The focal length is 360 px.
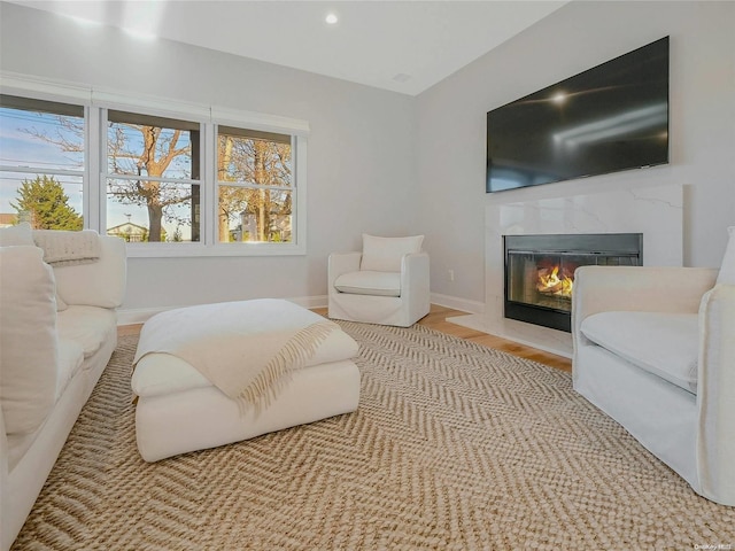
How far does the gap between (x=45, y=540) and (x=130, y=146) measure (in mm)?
3291

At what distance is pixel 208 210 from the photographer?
137 inches

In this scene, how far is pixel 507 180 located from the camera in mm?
3223

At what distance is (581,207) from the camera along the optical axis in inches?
104

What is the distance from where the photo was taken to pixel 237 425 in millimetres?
1220

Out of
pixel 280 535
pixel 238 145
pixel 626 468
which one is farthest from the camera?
pixel 238 145

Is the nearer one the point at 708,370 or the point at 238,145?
the point at 708,370

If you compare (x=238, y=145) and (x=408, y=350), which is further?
(x=238, y=145)

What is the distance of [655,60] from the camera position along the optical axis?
2.19 m

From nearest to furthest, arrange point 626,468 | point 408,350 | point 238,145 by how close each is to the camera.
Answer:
point 626,468, point 408,350, point 238,145

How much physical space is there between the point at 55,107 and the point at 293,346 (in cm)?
329

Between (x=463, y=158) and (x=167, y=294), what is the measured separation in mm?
3228

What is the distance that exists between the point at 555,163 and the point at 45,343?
10.3ft

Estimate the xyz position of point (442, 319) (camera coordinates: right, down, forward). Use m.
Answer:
(0.69, 0.41, 3.29)

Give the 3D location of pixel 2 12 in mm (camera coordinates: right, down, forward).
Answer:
(-2767, -2000, 2713)

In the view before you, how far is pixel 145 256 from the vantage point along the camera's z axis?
320 centimetres

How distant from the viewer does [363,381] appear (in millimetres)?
1799

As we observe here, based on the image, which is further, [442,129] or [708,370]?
[442,129]

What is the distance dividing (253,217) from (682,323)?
3.47 m

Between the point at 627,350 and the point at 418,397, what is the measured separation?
824 millimetres

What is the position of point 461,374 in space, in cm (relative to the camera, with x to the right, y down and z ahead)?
(49, 52, 189)

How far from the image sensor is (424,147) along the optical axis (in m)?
4.36

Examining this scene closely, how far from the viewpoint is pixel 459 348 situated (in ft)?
7.74
